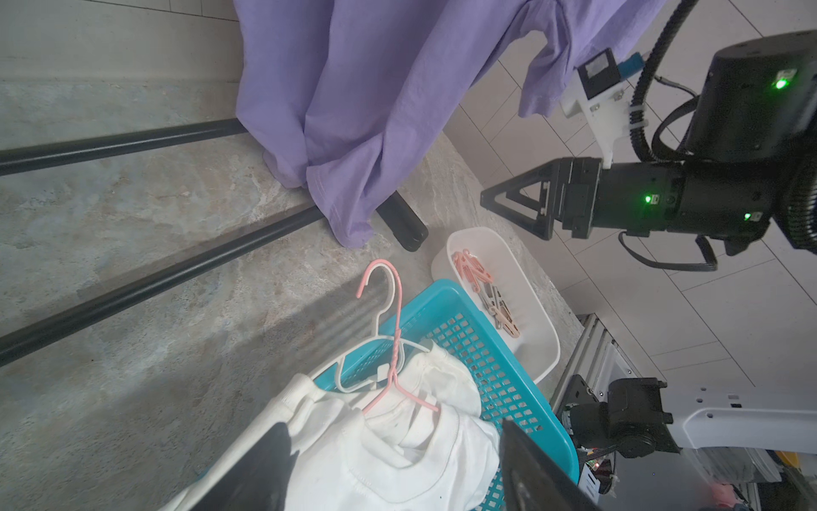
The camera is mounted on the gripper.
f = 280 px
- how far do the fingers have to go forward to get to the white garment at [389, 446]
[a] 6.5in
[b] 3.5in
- b
